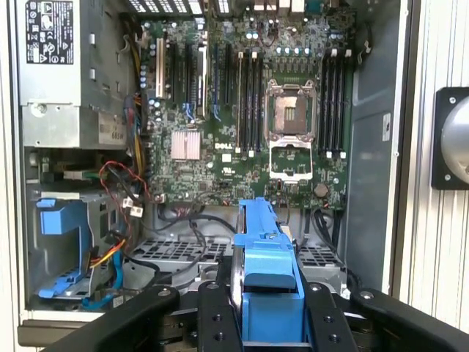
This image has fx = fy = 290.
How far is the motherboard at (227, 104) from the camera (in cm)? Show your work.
Real span ~ 31.4 cm
Edges: (142, 102), (349, 108)
Span in pixels = sqrt((349 - 142)**2 + (108 - 102)**2) = 207 px
Depth = focal length * real span / span in pixels = 290 * 31.4 / 207 = 44.0 cm
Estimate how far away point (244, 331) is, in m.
0.093
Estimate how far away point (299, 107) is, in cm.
43.3
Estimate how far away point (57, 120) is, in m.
0.304
